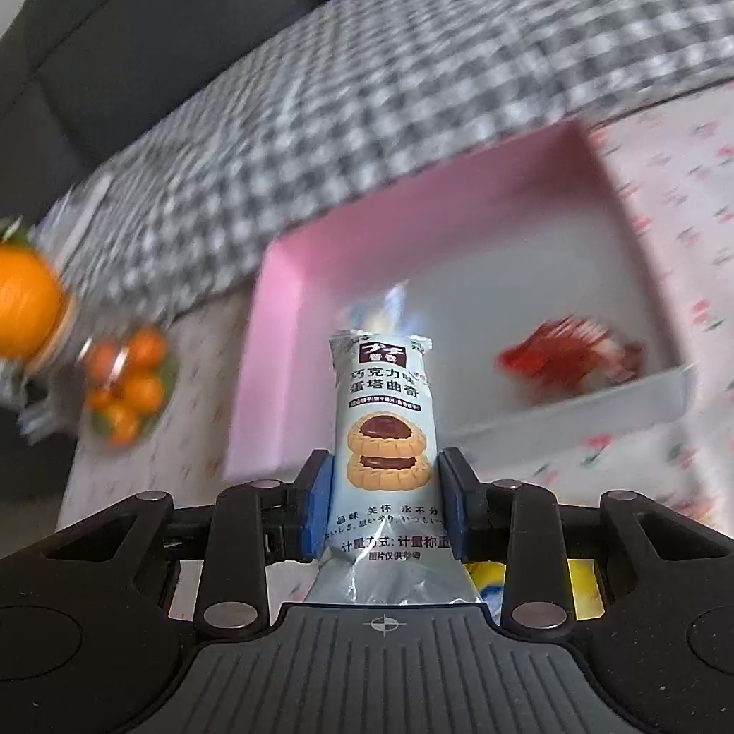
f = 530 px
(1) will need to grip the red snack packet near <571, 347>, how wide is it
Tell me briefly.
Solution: 1.3 inches wide.
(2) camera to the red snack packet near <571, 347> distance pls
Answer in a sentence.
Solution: It's about 9.0 inches away.
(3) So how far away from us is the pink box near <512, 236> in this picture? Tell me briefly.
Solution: Approximately 13.0 inches.
